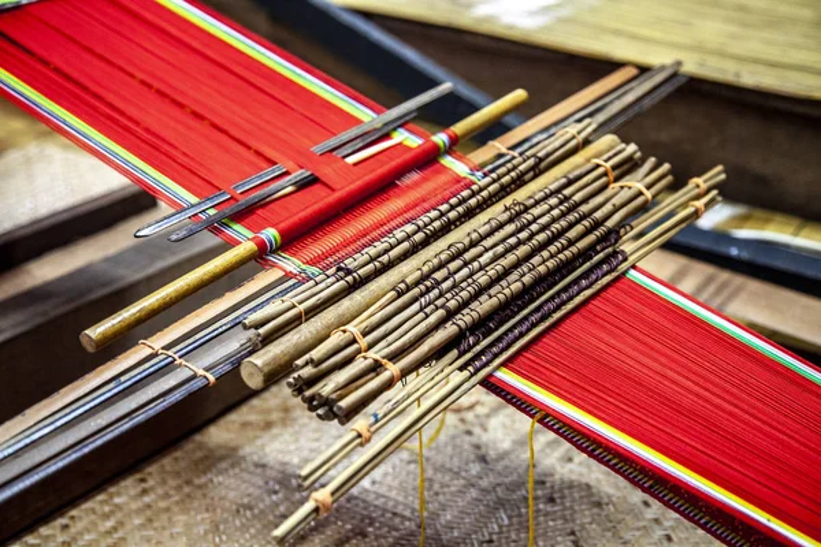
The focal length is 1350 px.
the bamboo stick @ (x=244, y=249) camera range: 1114 mm
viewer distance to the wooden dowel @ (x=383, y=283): 1092 mm
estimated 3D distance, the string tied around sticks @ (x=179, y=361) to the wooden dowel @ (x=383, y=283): 177 mm
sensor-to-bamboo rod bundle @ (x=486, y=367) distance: 1059 mm
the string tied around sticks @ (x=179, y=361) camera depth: 1028 mm
